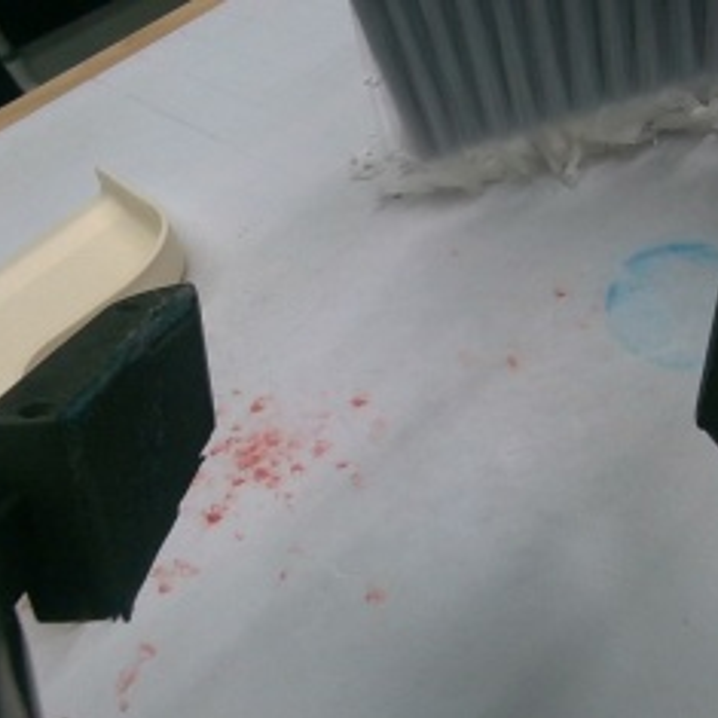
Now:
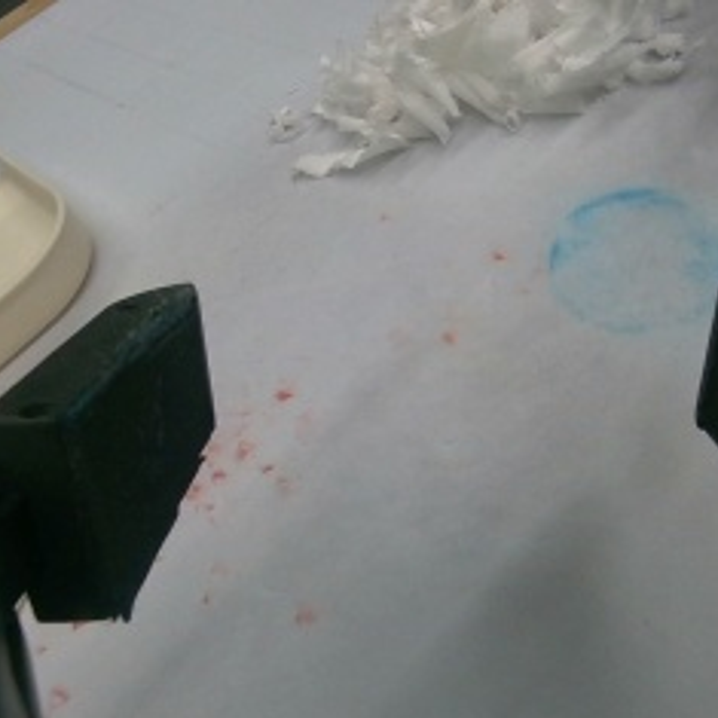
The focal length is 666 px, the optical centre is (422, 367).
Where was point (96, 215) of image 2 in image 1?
[188, 232]
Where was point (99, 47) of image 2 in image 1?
[193, 84]
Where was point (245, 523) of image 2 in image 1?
[321, 511]
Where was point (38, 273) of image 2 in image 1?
[141, 279]
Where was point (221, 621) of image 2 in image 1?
[297, 595]
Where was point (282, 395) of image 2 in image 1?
[357, 402]
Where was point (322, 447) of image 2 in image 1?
[393, 449]
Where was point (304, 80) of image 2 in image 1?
[383, 127]
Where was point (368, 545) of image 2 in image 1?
[433, 537]
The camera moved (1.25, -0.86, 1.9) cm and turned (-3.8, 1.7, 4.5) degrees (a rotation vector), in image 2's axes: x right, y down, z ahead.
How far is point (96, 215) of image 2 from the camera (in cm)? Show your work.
Match in image 1: (188, 232)
Lens distortion: small
Corrected for the turn = (188, 232) rotated by (3.8, -1.7, -4.5) degrees = (150, 204)
Shift in x = 150 - 96 = 54 px
Pixels from centre = 150 - 422 = -272 px
Depth = (focal length · move right - pixels from centre · move ahead) / shift = (666 · 1.25 - (-272) · 1.9) / 54 = (832.5 - (-516.8)) / 54 = 1349.3 / 54 = 25.0 cm
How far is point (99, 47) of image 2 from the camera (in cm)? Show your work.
Match in image 1: (193, 84)
Lens distortion: small
Corrected for the turn = (193, 84) rotated by (3.8, -1.7, -4.5) degrees = (139, 47)
Shift in x = 139 - 99 = 40 px
Pixels from centre = 139 - 422 = -283 px
Depth = (focal length · move right - pixels from centre · move ahead) / shift = (666 · 1.25 - (-283) · 1.9) / 40 = (832.5 - (-537.7)) / 40 = 1370.2 / 40 = 34.3 cm
